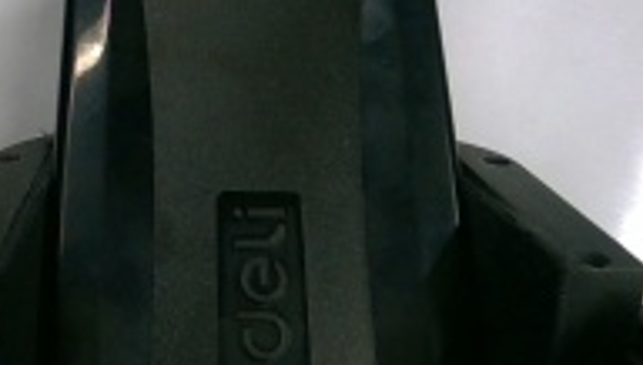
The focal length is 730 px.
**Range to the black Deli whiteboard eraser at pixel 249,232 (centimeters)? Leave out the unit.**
7.8

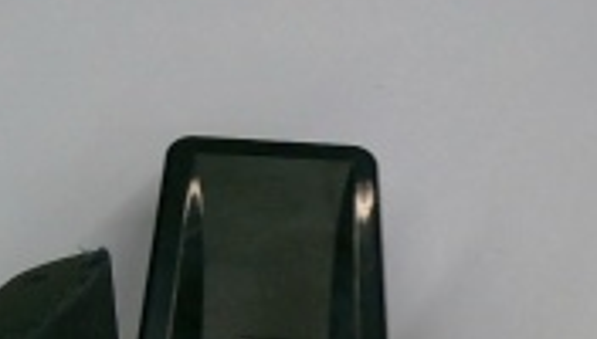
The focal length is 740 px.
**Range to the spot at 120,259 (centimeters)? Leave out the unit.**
19.1

